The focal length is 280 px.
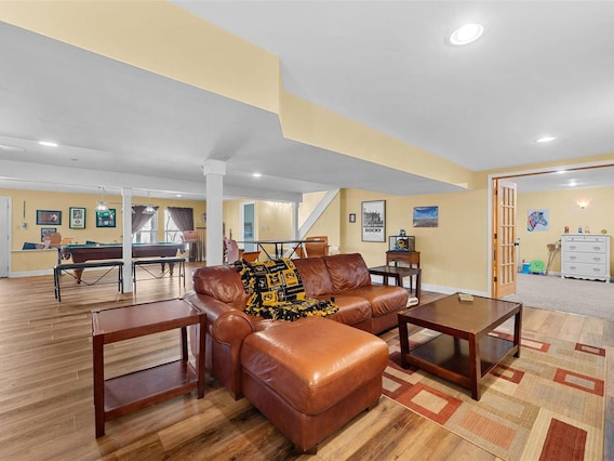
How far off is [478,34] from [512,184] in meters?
4.77

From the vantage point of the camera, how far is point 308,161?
3273mm

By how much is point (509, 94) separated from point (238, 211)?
9725 millimetres

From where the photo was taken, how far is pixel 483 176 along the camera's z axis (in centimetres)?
490

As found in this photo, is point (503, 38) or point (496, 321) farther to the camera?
point (496, 321)

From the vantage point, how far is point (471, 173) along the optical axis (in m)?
5.01

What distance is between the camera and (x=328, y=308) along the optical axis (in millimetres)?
2623

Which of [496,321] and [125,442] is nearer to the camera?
[125,442]

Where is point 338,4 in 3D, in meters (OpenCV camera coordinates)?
(0.16, -1.10, 1.35)

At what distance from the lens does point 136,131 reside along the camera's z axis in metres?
2.31

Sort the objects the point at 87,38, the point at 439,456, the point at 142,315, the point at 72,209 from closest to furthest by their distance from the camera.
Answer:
the point at 87,38, the point at 439,456, the point at 142,315, the point at 72,209

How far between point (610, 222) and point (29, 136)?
411 inches

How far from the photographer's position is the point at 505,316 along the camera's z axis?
7.75 feet

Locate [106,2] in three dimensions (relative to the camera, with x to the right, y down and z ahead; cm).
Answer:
(-87, -99, 127)

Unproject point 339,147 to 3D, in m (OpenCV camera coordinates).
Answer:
(0.34, -0.83, 2.79)

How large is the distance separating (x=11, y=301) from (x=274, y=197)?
538 centimetres

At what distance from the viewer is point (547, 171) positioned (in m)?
4.21

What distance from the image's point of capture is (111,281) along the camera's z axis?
676 centimetres

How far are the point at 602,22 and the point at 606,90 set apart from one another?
103 cm

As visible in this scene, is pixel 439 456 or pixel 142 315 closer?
pixel 439 456

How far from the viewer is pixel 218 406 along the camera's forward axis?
6.51 ft

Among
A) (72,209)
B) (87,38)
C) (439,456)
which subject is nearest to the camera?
(87,38)

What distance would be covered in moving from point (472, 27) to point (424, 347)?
2491 millimetres
